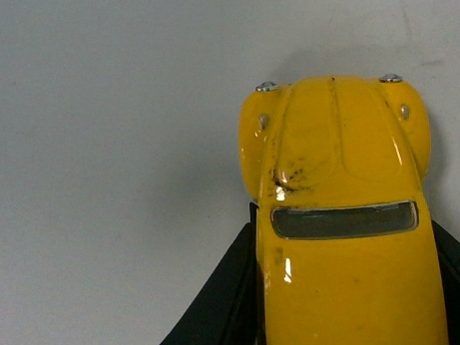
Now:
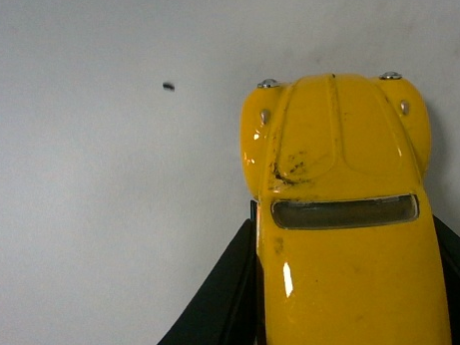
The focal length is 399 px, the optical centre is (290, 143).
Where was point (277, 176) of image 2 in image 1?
moved
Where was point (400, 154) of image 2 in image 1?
moved
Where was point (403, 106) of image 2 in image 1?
moved
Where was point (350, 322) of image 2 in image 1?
moved
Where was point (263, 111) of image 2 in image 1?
moved
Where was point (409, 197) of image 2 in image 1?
moved
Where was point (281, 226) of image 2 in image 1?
moved
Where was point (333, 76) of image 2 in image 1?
moved
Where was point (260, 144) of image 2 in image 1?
moved
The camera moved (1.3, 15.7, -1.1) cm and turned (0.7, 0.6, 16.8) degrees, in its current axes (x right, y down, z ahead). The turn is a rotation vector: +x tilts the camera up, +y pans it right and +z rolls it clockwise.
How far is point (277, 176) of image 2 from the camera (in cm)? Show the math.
Match in image 1: it moved, so can't triangulate
Estimated depth ≈ 8.5 cm
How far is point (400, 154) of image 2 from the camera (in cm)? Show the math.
Match in image 1: it moved, so can't triangulate
Estimated depth ≈ 8.8 cm
